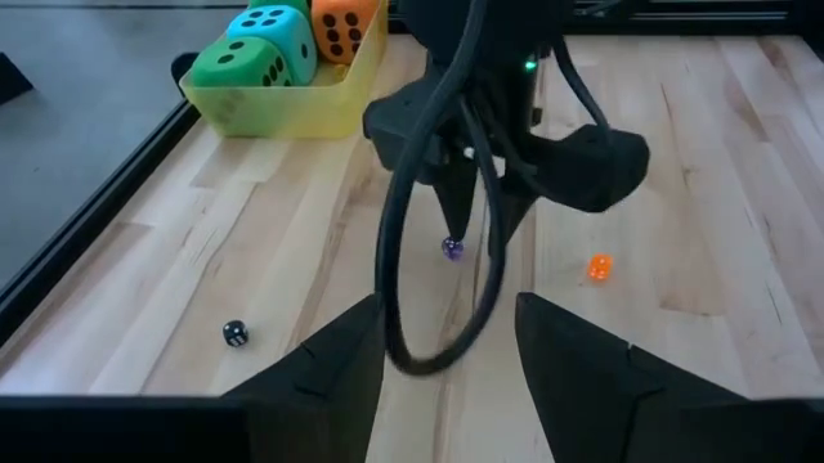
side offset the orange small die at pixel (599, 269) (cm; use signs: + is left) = -12.7
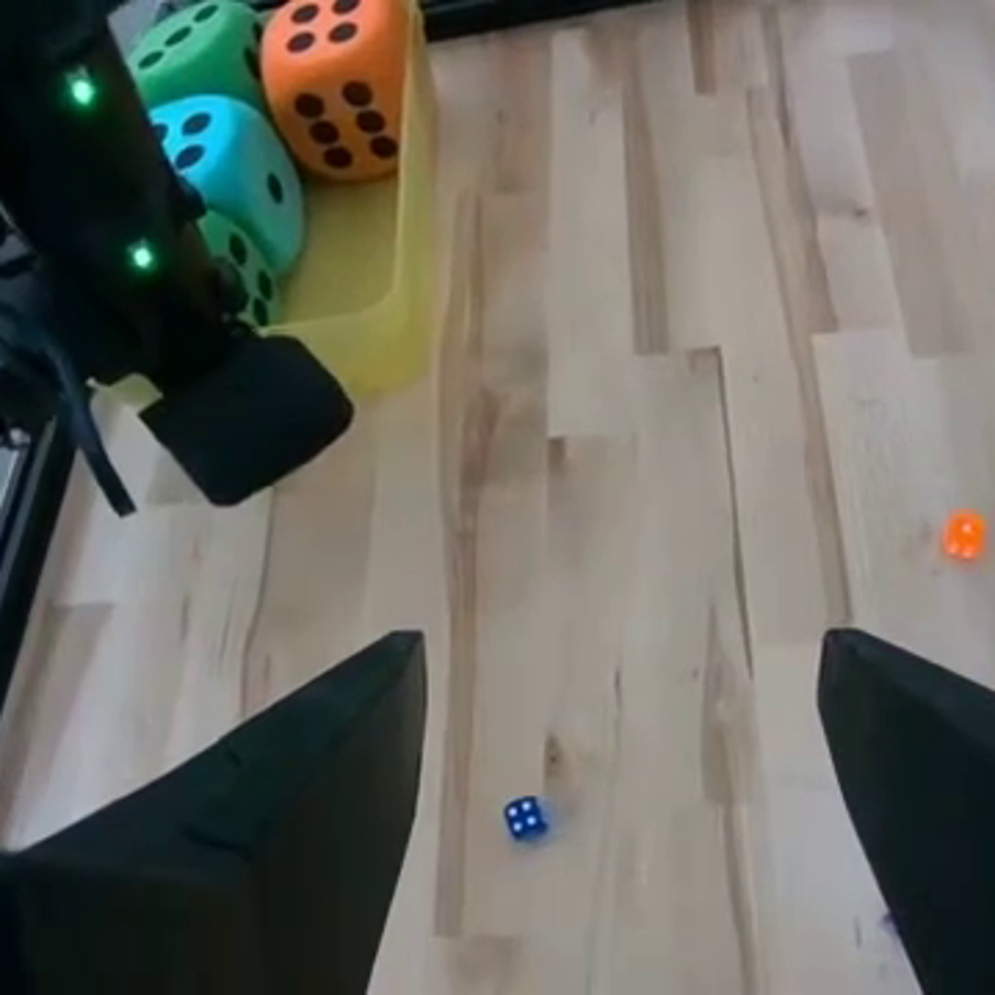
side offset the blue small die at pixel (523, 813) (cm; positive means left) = 2.0
